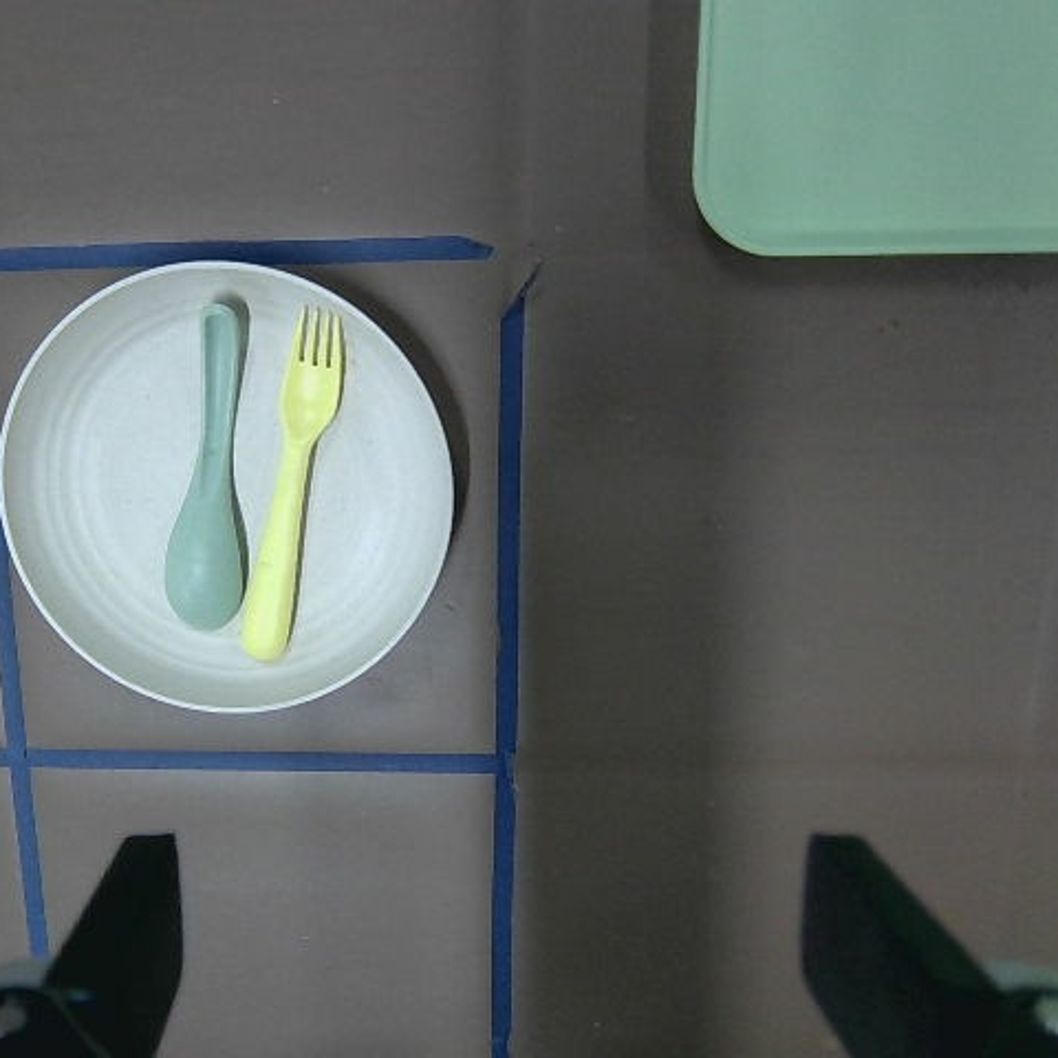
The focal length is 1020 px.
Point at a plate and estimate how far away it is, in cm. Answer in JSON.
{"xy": [102, 424], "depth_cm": 46.6}
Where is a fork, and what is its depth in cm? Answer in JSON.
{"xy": [318, 347], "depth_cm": 44.5}
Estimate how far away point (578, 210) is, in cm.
43.2
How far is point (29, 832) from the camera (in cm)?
51.6
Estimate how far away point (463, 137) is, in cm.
43.0
